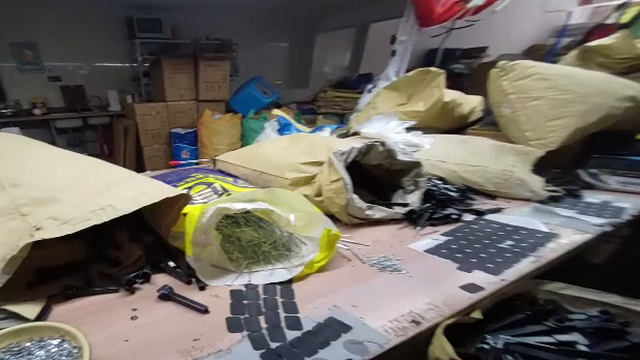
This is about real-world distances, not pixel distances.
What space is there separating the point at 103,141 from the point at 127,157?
1158 mm

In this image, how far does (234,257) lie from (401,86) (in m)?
1.320

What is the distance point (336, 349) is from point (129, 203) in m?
0.463

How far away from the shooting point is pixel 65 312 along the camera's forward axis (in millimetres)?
407

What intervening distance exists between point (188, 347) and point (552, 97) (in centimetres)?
154.9

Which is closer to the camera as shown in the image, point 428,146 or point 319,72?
point 428,146

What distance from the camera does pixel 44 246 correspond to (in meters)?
0.537

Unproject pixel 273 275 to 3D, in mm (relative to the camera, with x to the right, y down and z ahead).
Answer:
(-84, 247, 629)

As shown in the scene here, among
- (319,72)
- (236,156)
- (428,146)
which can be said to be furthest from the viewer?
(319,72)

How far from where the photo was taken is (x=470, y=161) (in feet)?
4.384

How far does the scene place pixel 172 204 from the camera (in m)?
0.612

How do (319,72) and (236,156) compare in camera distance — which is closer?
(236,156)

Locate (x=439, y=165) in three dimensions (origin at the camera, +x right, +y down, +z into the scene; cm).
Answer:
(34.4, -5.1, 128.5)

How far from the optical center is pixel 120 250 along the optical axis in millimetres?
601

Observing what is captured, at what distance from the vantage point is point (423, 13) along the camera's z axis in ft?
5.752

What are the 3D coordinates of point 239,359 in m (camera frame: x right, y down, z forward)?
(-0.097, 0.326, 0.401)

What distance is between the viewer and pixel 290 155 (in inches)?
39.28

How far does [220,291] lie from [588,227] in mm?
951

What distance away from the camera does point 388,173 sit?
125.9 centimetres

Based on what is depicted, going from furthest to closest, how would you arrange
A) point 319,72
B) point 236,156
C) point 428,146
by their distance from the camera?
point 319,72 > point 428,146 > point 236,156

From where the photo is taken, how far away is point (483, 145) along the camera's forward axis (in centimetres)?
142.3

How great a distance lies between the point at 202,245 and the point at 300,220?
24.3 cm
